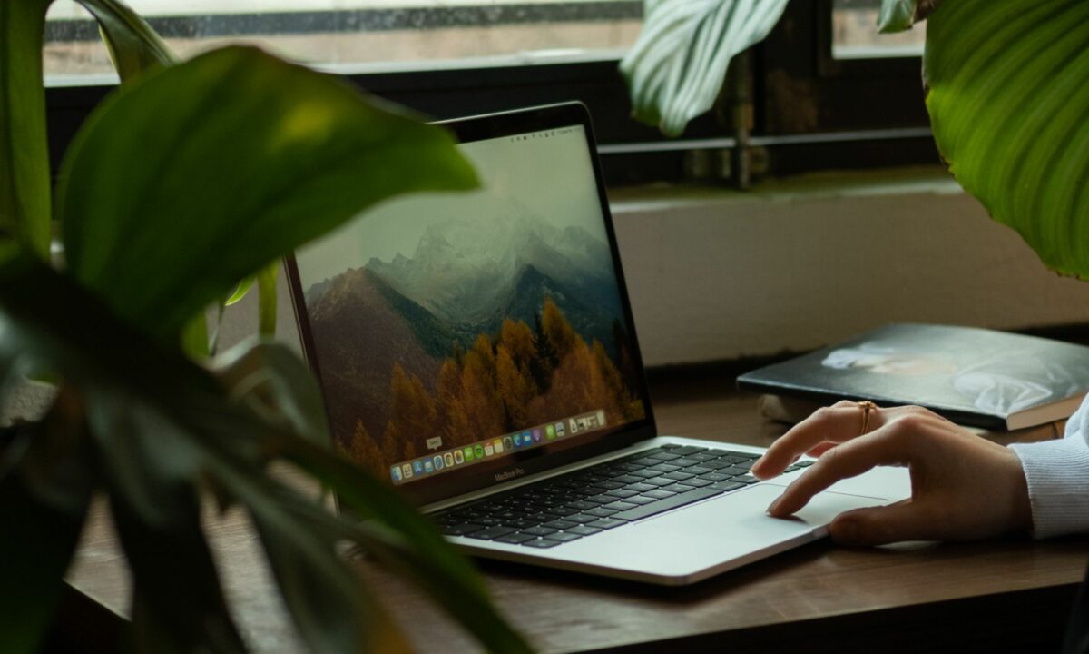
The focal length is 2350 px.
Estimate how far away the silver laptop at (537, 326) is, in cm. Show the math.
Edge pixels: (443, 122), (811, 542)
Actual size: about 29.3 cm
Size in the image = sqrt((811 - 443)^2 + (542 - 122)^2) = 558 px
Distance from the camera = focal length * actual size / size in the image = 2350 * 29.3 / 558 = 123.4 cm
